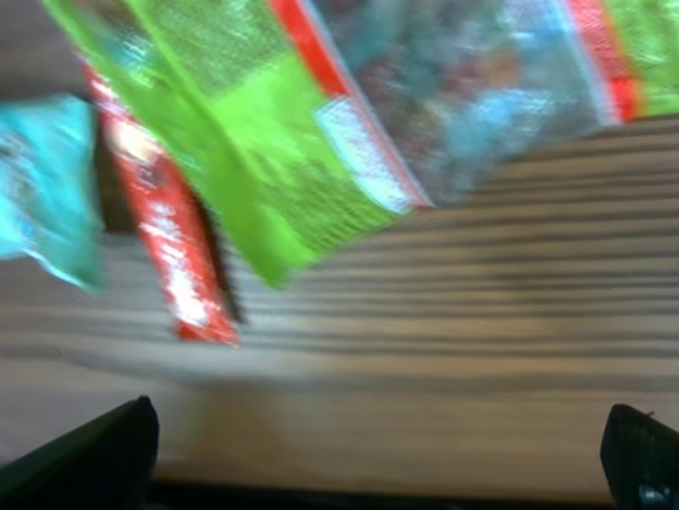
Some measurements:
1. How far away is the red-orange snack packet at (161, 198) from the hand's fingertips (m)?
0.149 m
